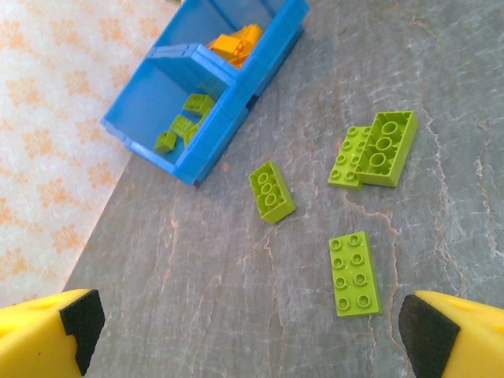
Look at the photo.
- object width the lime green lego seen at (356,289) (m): 0.03
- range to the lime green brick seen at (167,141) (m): 0.54
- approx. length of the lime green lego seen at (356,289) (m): 0.06
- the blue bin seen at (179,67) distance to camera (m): 0.48
